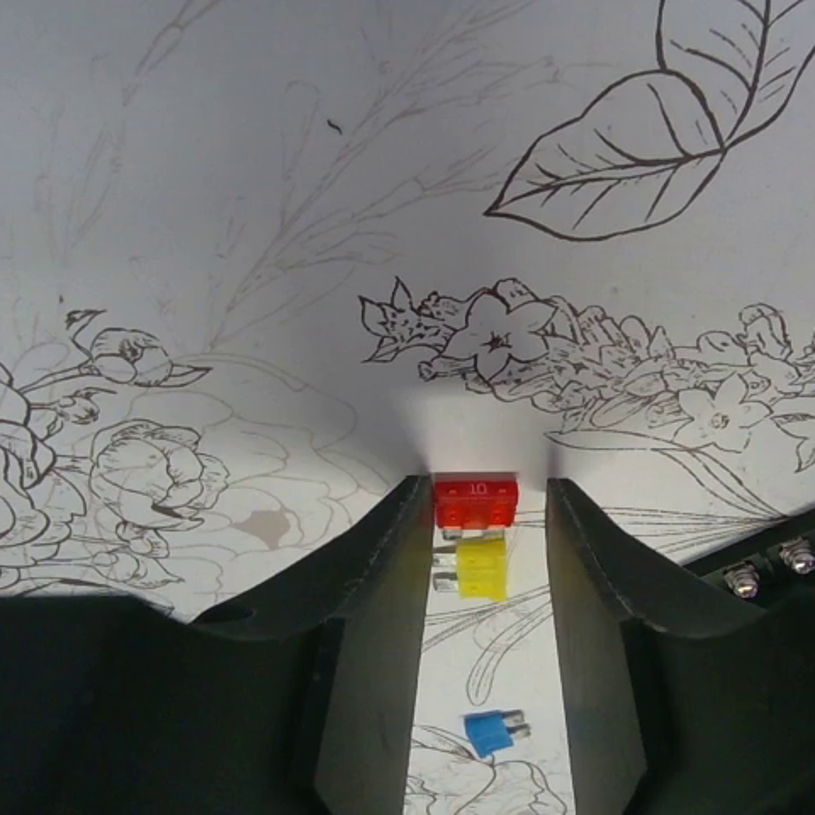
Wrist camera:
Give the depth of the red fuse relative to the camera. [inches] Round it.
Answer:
~6 in
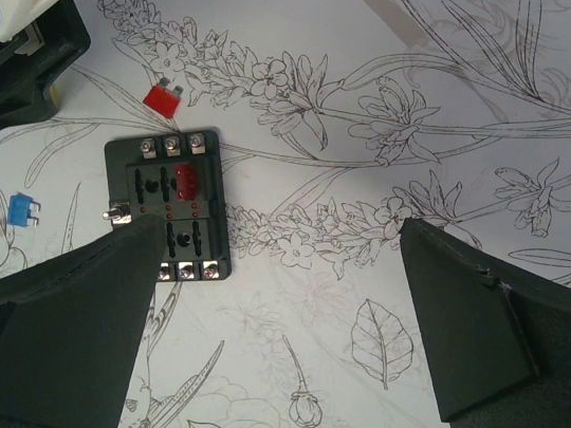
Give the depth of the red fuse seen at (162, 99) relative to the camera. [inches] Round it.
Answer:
~9 in
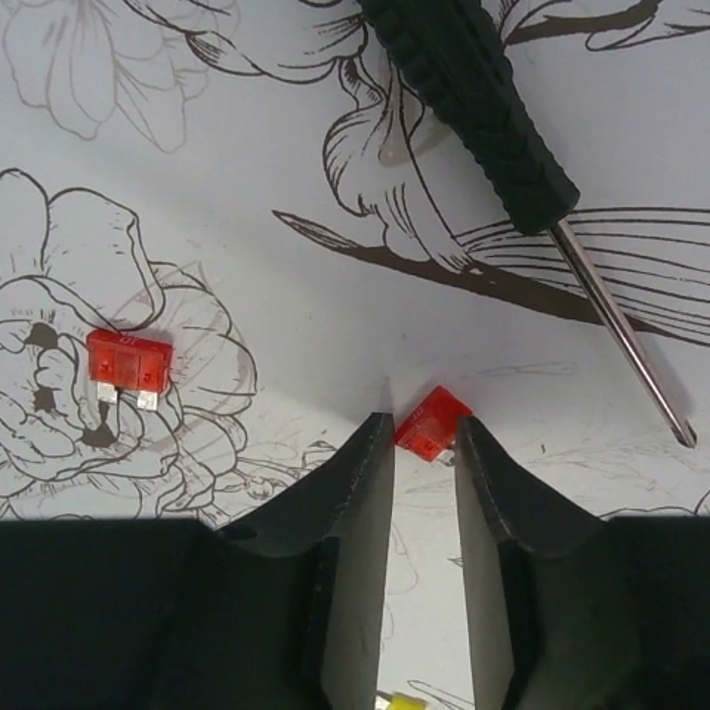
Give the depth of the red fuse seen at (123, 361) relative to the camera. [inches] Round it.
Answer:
~6 in
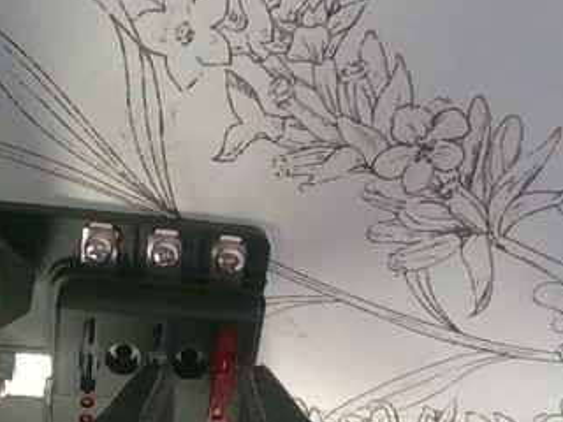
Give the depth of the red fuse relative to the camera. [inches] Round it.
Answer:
~6 in
